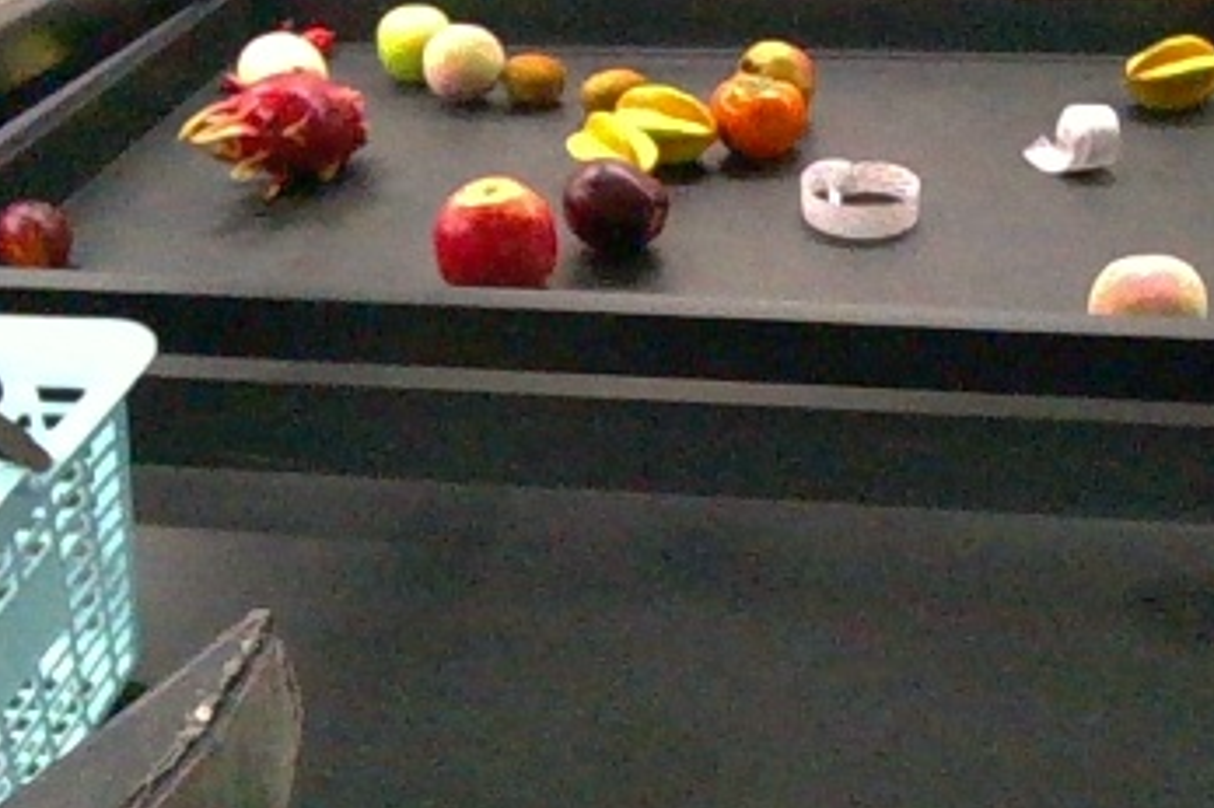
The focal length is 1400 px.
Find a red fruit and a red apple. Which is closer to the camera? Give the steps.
Red fruit: at (285, 127), depth ≈ 115.3 cm
Red apple: at (495, 239), depth ≈ 100.5 cm
Depths: 100.5 < 115.3
Closer: red apple
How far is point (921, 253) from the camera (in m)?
1.076
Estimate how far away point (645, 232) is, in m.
1.077
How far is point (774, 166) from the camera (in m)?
1.206
